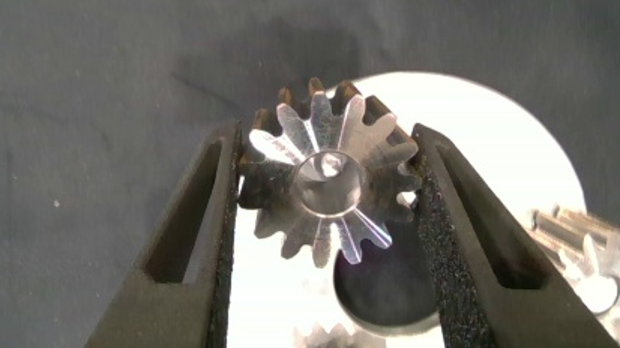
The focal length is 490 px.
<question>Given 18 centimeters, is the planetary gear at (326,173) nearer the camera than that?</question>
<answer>Yes</answer>
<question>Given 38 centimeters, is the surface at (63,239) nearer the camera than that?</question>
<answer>Yes</answer>
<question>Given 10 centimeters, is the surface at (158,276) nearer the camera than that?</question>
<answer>Yes</answer>
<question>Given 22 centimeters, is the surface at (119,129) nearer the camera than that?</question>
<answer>Yes</answer>
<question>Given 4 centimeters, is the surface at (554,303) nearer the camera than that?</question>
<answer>No</answer>
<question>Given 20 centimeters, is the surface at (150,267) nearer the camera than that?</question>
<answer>Yes</answer>
